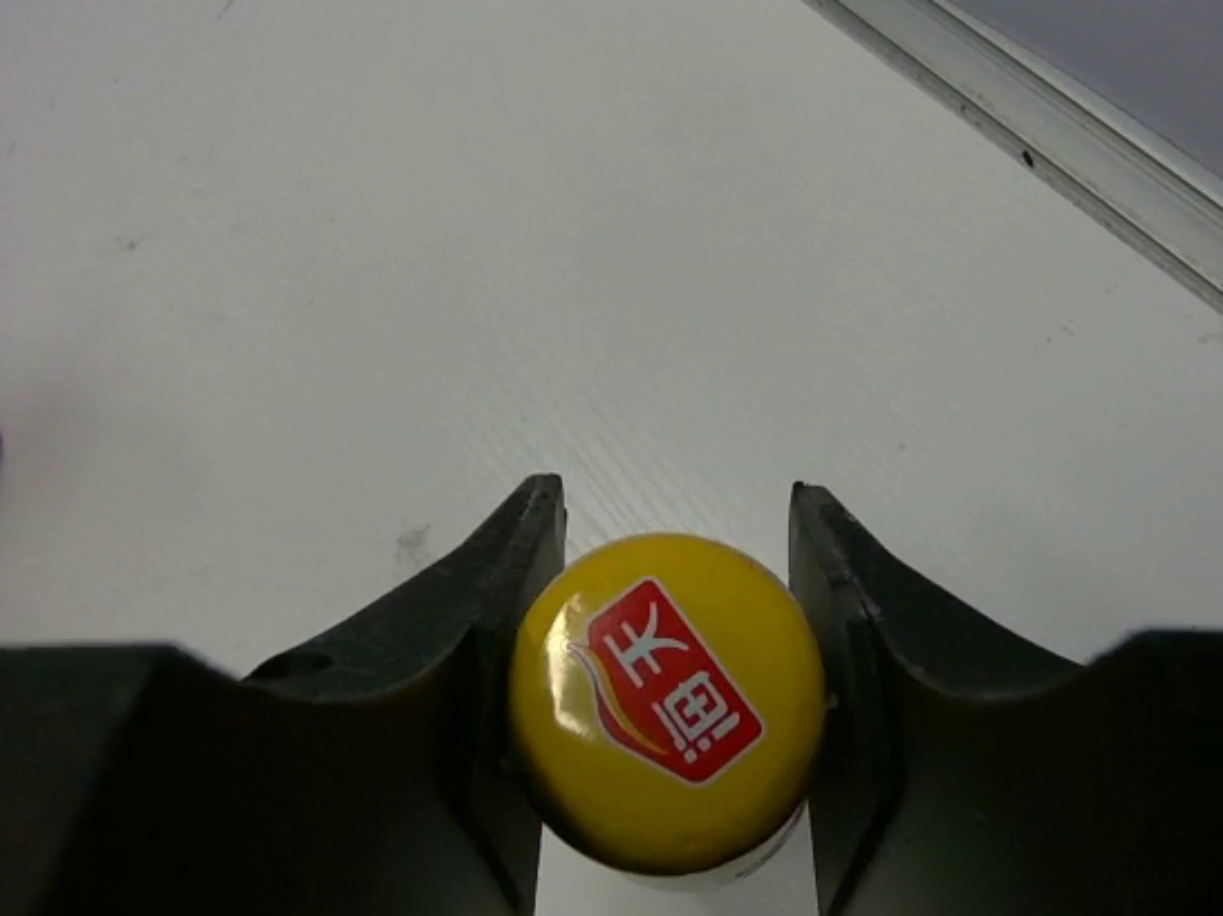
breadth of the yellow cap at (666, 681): 1.2 in
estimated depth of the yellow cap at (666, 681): 3.4 in
